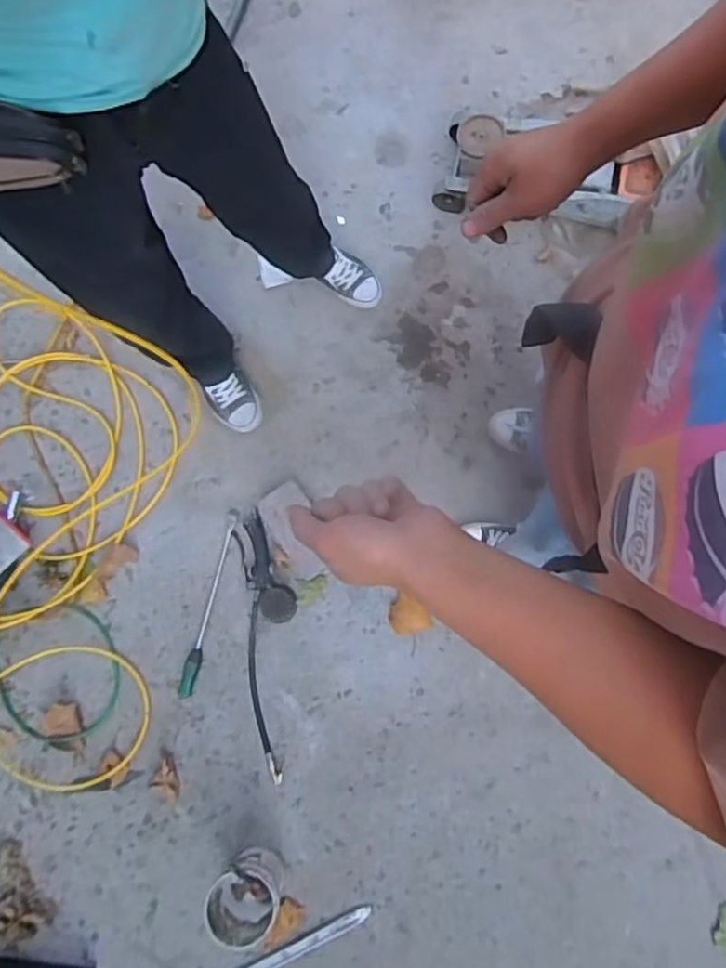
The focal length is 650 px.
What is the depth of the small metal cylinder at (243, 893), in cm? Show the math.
Opposite edges: (247, 849), (247, 952)
Real size ≈ 18.1 cm
Size in the image = 952 − 849 = 103 px
Depth = focal length × real size ÷ size in the image = 650 × 18.1 ÷ 103 = 114.2 cm
